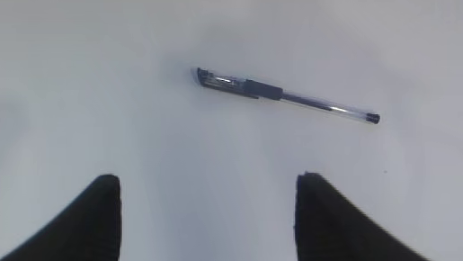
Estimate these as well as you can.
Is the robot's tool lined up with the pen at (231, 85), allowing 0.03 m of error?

no

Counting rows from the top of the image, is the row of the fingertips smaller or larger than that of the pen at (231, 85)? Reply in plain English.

The row number is larger for the fingertips.

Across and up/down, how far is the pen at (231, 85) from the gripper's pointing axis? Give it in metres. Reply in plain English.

Aligning the claw with the pen at (231, 85) in the end effector's frame takes 0.02 m right and 0.04 m down.

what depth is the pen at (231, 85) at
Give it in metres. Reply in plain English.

The image puts the pen at (231, 85) at a depth of 0.34 m.

